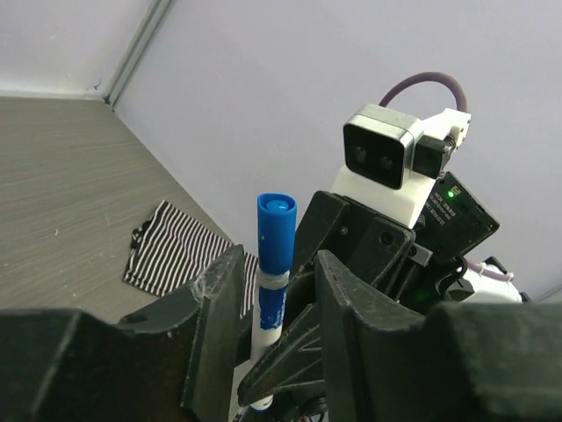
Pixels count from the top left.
Query: What is the length of the small blue pen cap at (276,207) at its widest or tallest, whichever is longer?
Result: 1.3 in
Query: How far does the camera sit from the small blue pen cap at (276,207)?
Result: 5.2 in
Query: I'm curious how wide the small blue pen cap at (276,207) is.
Result: 0.6 in
